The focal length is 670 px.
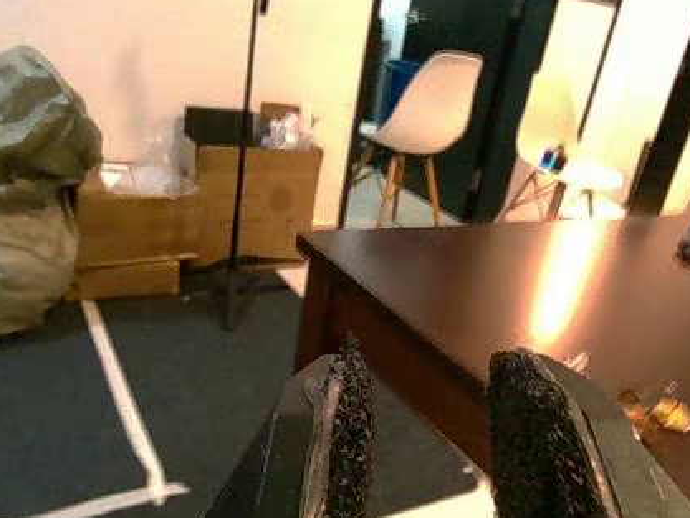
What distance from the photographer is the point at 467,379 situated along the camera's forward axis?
0.44m

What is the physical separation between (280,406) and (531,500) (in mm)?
35

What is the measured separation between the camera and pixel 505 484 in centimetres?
9.5

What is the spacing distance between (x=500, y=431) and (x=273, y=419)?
3.6 centimetres

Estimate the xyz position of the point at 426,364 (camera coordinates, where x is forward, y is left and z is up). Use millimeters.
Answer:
(482, -59, -77)

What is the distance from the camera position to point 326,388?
0.305 feet

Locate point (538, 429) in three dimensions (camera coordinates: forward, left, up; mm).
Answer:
(84, -25, -22)

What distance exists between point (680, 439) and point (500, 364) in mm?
360

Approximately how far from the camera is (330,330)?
2.007 ft

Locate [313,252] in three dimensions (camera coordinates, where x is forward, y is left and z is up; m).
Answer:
(0.617, 0.028, 0.005)

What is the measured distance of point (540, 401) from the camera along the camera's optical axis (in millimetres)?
86

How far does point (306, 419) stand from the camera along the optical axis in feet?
0.28

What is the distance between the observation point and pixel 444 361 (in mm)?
463

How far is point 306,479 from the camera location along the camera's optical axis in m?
0.08

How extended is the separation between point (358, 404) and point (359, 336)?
470mm

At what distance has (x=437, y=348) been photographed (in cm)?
46.7
